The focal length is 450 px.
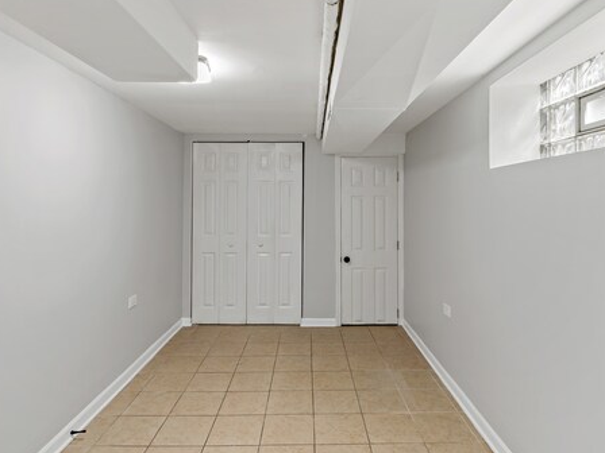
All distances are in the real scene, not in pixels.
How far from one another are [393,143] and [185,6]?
12.6 feet

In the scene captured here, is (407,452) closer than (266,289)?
Yes

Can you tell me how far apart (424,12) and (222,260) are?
465 cm

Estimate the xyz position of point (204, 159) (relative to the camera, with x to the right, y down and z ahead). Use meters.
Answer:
(-1.23, -0.85, 5.69)

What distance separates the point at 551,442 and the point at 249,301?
4033 mm

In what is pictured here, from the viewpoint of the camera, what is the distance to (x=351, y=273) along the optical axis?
575 centimetres

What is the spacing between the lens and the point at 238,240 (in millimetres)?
5742

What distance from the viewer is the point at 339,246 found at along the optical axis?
5.70 metres

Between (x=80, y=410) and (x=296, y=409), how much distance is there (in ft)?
4.88

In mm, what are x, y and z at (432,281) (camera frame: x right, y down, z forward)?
(1265, 524, 4411)

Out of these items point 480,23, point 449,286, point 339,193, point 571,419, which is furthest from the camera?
point 339,193

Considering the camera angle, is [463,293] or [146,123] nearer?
[463,293]

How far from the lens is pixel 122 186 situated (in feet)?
12.5

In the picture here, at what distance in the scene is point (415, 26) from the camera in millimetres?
1641

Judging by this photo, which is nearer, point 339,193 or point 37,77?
point 37,77

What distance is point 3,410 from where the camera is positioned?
231cm

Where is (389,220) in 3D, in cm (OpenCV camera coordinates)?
(110, -8, 568)

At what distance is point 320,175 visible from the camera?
568 cm

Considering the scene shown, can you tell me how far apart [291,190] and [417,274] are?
1.86 m

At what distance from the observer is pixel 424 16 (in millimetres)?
1581

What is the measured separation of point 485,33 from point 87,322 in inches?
121

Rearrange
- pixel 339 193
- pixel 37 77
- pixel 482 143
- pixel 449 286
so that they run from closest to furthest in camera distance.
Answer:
pixel 37 77, pixel 482 143, pixel 449 286, pixel 339 193

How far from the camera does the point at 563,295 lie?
2.11m
